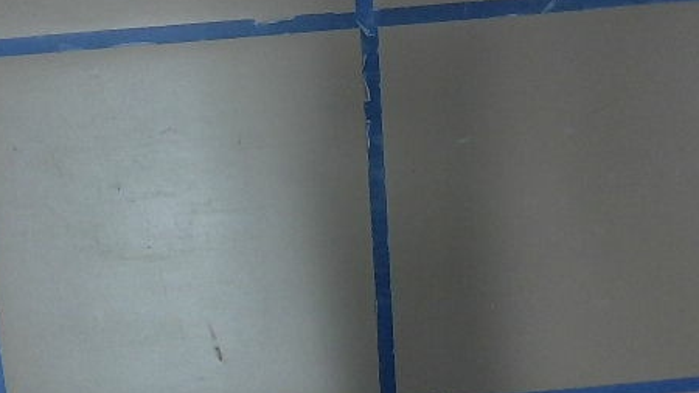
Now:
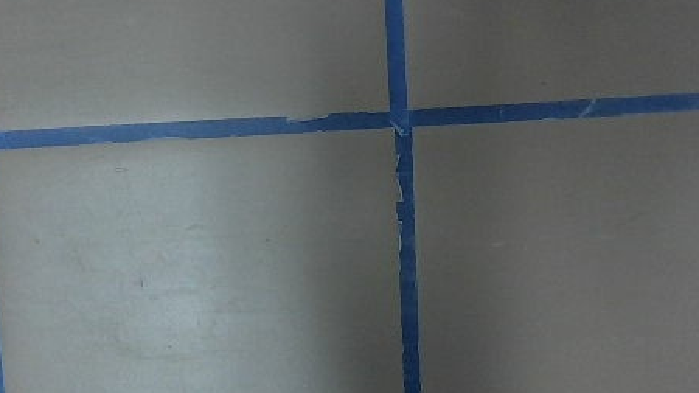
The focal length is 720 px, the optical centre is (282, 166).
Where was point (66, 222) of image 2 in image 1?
[42, 130]
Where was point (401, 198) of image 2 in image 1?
[369, 97]
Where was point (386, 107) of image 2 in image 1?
[351, 8]
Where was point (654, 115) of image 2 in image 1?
[616, 9]
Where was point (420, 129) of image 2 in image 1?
[385, 29]
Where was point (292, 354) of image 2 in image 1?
[267, 252]
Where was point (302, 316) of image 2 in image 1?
[275, 215]
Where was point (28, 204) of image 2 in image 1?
[4, 112]
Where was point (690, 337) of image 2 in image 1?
[649, 227]
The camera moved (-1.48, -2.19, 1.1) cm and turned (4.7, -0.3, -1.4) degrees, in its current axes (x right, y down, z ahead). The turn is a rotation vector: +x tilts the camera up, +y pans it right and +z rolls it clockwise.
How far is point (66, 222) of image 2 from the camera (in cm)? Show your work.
Same point in image 1: (42, 130)
Lens distortion: small
Without the rotation = (42, 130) rotated by (-4.7, 0.3, 1.4) degrees = (47, 183)
Shift in y = 183 - 222 = -39 px
Pixels from centre = 183 - 166 = 17 px
Depth = (focal length * move down - pixels from centre * move ahead) / shift = (720 * (-2.19) - 17 * 1.1) / (-39) = (-1576.8 - 18.7) / (-39) = -1595.5 / (-39) = 40.9 cm
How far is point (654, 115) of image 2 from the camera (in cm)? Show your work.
Same point in image 1: (616, 9)
Lens distortion: small
Without the rotation = (616, 9) rotated by (-4.7, 0.3, 1.4) degrees = (619, 78)
Shift in y = 78 - 115 = -37 px
Pixels from centre = 78 - 166 = -88 px
Depth = (focal length * move down - pixels from centre * move ahead) / shift = (720 * (-2.19) - (-88) * 1.1) / (-37) = (-1576.8 - (-96.8)) / (-37) = -1480 / (-37) = 40.0 cm
